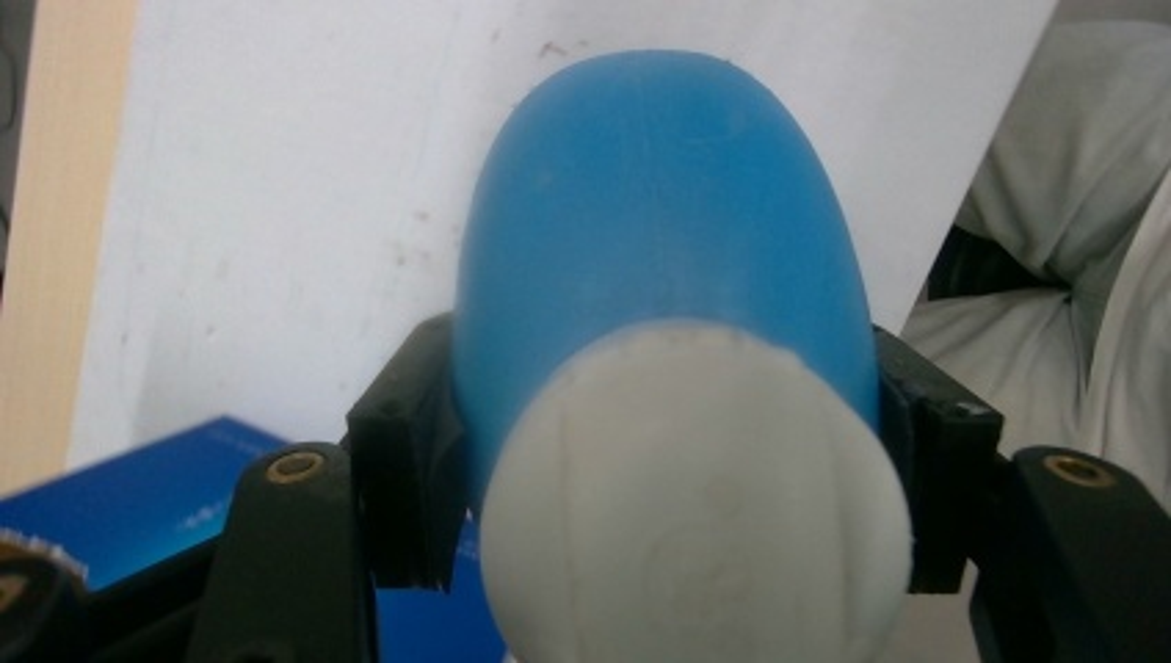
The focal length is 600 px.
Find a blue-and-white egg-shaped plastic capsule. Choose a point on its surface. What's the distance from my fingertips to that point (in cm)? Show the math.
Where the fingertips would meet: pixel (637, 371), depth ≈ 11.4 cm
Blue-and-white egg-shaped plastic capsule: pixel (680, 473), depth ≈ 5.9 cm
Ahead = object depth - fingertip depth = 5.9 - 11.4 = -5.5 cm
Right of the fingertips ≈ 0.0 cm
Down from the fingertips ≈ 0.6 cm
Straight-line distance = sqrt(ahead^2 + right^2 + down^2) = sqrt((-5.5)^2 + 0.0^2 + 0.6^2) = 5.5 cm
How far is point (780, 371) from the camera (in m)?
0.064
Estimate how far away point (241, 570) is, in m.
0.057
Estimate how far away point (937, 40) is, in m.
0.308
